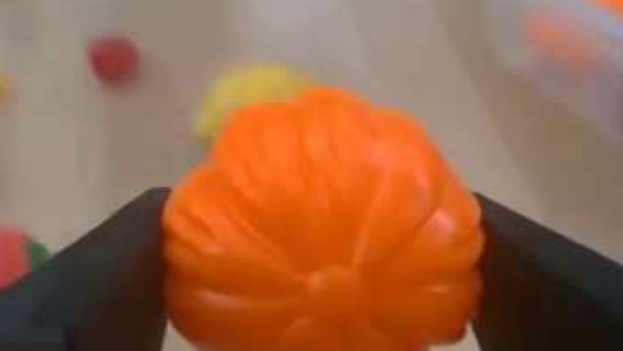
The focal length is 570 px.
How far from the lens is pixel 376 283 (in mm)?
81

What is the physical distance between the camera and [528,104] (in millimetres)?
293

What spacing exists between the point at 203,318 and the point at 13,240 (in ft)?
0.49

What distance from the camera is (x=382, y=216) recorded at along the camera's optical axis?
0.08 m

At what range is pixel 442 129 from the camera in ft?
0.93

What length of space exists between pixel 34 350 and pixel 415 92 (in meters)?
0.26

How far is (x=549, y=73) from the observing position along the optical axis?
0.29m

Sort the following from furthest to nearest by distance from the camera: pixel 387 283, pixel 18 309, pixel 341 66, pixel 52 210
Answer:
pixel 341 66 > pixel 52 210 > pixel 387 283 > pixel 18 309

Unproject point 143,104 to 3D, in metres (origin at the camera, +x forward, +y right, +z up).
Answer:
(0.288, -0.087, 0.036)

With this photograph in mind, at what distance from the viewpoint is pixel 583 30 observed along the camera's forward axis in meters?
0.24

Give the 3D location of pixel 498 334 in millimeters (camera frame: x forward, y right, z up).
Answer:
(91, 28, -24)

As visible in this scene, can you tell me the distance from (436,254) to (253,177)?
2.8cm

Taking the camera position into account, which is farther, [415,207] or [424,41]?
[424,41]

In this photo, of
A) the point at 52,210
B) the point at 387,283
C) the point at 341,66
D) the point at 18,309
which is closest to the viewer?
the point at 18,309

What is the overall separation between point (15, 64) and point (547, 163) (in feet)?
0.92

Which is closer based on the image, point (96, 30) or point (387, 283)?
point (387, 283)

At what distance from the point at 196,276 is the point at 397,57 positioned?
9.91 inches

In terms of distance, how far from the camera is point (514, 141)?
0.28 meters

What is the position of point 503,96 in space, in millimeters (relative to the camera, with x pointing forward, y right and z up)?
(297, 96, 41)

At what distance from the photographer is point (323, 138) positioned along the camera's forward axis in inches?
3.35

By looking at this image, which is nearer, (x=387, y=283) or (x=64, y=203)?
(x=387, y=283)

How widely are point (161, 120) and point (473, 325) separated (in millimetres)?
217

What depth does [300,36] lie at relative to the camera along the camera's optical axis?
1.054 ft
